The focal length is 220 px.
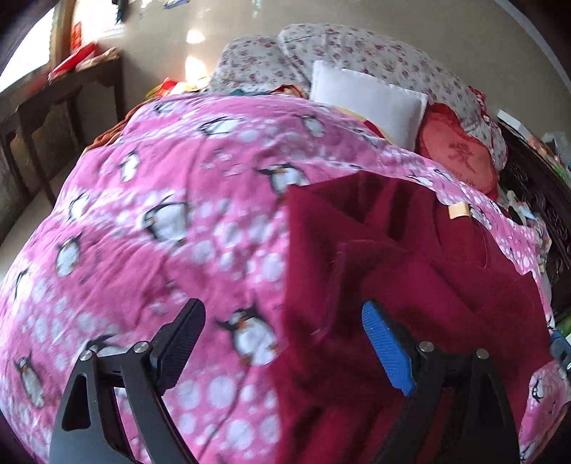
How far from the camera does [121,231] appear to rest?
0.559 feet

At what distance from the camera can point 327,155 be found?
0.842 feet

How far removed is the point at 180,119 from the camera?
268 millimetres

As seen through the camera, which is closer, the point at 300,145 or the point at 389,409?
the point at 389,409

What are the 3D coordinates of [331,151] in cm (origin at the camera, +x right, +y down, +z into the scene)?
(6.1, -11.5, 26.5)

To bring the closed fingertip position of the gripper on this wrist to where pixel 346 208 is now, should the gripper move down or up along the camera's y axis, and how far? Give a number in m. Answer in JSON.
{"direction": "up", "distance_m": 0.060}

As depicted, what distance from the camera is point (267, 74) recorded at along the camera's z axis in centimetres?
62.4

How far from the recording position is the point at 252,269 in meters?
0.179

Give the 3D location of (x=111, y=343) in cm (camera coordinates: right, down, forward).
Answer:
(-13.2, 7.9, 11.4)

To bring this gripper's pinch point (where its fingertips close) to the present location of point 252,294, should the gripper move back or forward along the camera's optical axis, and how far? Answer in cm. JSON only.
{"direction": "forward", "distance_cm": 4.0}

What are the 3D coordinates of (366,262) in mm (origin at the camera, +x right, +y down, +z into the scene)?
(58, 16, 147)

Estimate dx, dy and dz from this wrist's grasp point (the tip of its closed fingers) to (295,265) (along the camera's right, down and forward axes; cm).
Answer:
(0.8, -1.7, 2.1)

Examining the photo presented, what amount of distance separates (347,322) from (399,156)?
1.077 ft

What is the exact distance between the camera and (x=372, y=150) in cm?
31.4

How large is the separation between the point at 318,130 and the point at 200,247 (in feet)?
0.707

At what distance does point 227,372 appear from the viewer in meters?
0.134

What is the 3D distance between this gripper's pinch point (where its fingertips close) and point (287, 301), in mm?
18

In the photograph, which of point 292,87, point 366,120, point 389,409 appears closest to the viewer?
point 389,409

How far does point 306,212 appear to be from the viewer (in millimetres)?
154

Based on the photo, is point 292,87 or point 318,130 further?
point 292,87

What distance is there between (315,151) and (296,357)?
0.222 meters

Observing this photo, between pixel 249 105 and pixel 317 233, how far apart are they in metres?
0.223

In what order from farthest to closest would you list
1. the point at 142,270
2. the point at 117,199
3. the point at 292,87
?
the point at 292,87 > the point at 117,199 > the point at 142,270

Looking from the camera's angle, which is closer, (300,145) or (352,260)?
(352,260)

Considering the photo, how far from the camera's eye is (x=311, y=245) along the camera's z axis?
14.9cm

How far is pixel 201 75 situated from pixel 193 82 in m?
0.071

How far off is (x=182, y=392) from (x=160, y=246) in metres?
0.121
